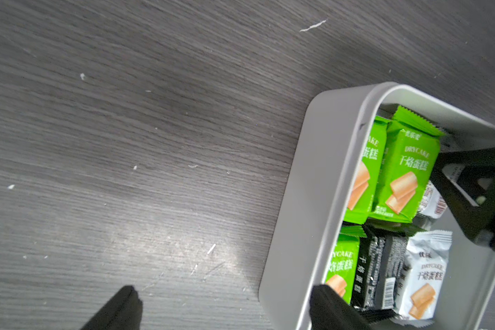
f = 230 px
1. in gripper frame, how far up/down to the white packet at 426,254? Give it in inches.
2.6 inches down
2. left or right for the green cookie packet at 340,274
right
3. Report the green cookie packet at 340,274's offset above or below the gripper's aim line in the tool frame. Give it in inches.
2.1 inches down
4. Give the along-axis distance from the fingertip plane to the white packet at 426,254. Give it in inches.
3.4 inches
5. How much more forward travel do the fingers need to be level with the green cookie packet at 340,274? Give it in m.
0.058 meters
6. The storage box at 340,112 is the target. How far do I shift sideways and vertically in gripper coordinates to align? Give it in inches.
3.0 inches right, 2.1 inches up
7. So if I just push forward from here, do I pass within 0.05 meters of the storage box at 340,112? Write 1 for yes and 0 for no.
0
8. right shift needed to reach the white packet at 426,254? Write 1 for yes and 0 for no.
1
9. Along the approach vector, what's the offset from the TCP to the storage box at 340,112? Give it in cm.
8.3 centimeters
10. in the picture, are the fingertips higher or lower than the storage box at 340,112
lower
